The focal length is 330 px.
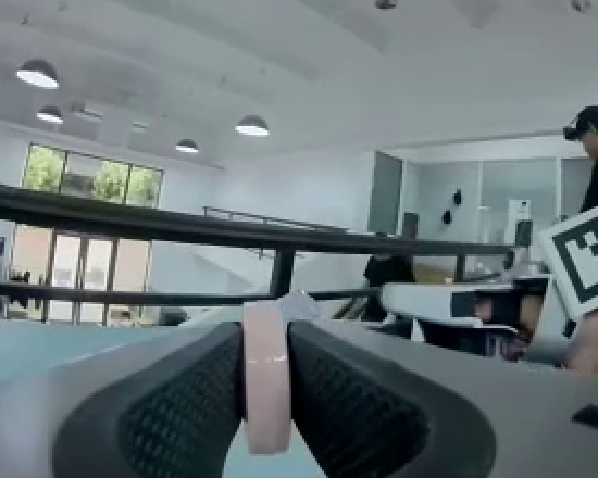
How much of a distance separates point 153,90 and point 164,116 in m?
0.620

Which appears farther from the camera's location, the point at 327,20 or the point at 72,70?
the point at 72,70

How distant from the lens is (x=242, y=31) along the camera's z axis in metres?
3.995

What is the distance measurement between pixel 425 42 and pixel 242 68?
2.903 m

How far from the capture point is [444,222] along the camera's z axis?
539.3 centimetres

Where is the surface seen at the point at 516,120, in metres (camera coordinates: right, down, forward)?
(2.543, -1.235, 3.286)

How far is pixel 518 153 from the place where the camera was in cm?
442.7

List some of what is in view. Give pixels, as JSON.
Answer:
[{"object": "pink case", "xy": [268, 383]}]

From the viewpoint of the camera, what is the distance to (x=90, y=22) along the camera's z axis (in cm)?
342.6

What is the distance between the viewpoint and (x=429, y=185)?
5.586m

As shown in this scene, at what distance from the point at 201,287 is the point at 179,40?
17.481 ft

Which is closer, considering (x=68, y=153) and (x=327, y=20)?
(x=327, y=20)

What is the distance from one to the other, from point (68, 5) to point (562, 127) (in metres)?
6.266

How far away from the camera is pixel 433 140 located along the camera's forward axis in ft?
13.110

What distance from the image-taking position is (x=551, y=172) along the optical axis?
13.587 ft

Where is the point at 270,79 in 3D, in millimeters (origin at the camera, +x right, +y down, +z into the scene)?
(-455, -2753, 5165)

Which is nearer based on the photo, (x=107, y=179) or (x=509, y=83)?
(x=509, y=83)

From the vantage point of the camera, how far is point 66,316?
6.328 m
